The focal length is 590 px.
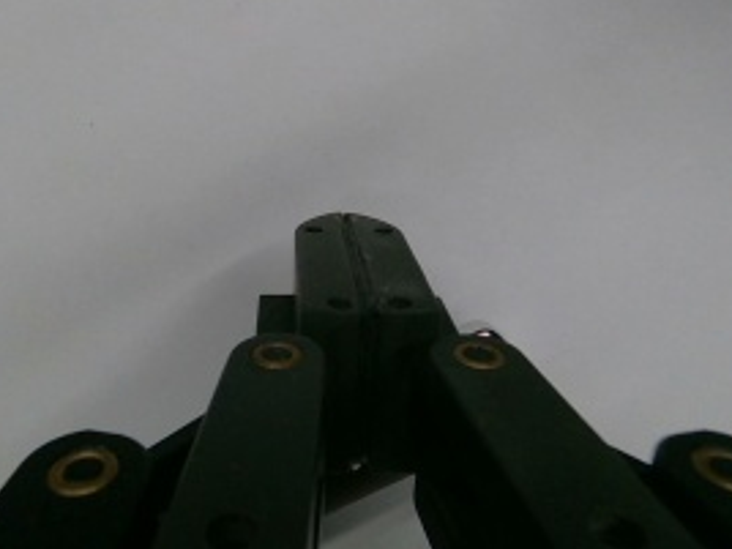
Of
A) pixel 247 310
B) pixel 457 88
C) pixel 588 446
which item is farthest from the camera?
pixel 457 88

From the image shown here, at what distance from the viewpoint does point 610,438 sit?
118mm

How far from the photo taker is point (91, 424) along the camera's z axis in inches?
4.36

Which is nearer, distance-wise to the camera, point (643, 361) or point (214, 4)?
point (643, 361)

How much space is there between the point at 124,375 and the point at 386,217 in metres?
0.06

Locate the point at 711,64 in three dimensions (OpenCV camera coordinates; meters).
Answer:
(0.083, -0.051, 0.151)

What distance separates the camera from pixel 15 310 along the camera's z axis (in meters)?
0.12

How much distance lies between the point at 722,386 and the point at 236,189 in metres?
0.11

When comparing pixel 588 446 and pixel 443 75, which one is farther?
pixel 443 75

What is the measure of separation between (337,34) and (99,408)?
103 mm

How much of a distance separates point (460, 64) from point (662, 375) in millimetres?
83

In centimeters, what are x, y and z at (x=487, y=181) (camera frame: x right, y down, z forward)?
(2.7, -2.1, 13.6)

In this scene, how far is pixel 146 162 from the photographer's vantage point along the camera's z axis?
13.1 centimetres

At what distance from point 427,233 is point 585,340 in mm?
38

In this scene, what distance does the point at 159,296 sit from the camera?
121mm

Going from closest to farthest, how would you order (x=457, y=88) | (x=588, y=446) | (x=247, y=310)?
(x=588, y=446) → (x=247, y=310) → (x=457, y=88)

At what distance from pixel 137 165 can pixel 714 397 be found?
12.9 centimetres

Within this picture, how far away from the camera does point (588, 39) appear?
0.15m

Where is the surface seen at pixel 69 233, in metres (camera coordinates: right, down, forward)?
(-0.065, -0.009, 0.124)

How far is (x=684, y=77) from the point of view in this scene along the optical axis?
149 mm

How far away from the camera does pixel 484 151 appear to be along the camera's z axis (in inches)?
5.43

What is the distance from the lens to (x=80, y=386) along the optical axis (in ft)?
0.37
